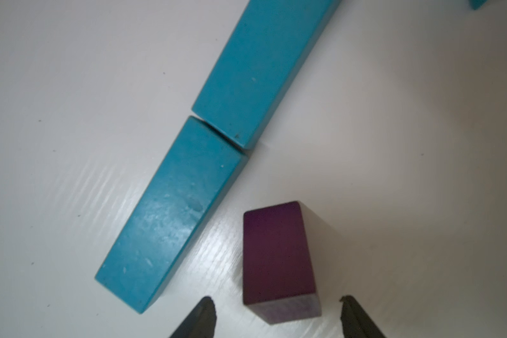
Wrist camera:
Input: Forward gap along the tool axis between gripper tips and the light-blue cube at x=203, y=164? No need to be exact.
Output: 3 centimetres.
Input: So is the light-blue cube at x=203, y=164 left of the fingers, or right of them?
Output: Left.
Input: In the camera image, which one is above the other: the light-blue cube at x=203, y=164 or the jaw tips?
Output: The light-blue cube at x=203, y=164.
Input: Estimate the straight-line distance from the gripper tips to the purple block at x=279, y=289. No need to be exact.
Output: 2 centimetres.
